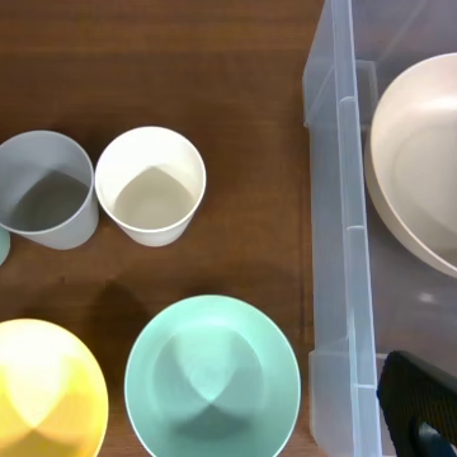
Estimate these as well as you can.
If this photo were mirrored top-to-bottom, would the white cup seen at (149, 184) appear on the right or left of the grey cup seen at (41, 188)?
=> right
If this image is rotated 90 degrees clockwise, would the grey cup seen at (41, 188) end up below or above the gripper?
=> above
